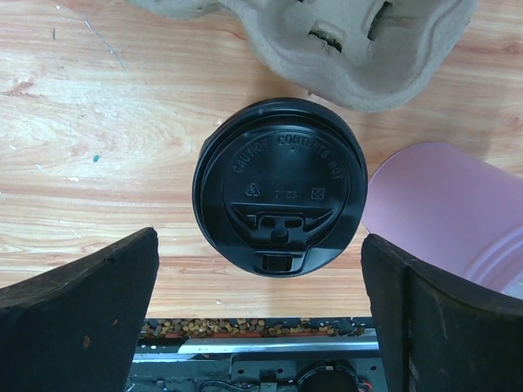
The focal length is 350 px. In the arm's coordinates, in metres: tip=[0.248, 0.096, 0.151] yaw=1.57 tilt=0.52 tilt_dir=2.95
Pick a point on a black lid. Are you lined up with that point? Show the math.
Black lid: at (279, 185)
Going straight down, the gripper lands at: (256, 217)
Gap right in the image ≈ 0.011 m
Gap up in the image ≈ 0.016 m
Image right, in the arm's axes = (cos(yaw), sin(yaw)) = (cos(1.57), sin(1.57)) = (0.001, 1.000)
Image up, in the arm's axes = (-sin(yaw), cos(yaw)) = (-1.000, 0.001)
Move = gap right × image right + gap up × image up = 0.011 × (0.001, 1.000) + 0.016 × (-1.000, 0.001) = (-0.016, 0.011) m
Goal = tip + move = (0.248, 0.096) + (-0.016, 0.011) = (0.232, 0.107) m
Distance to move = √((-0.016)² + 0.011²) = 0.019 m
Lined up (within 0.02 m)? 0.019 < 0.02, so yes
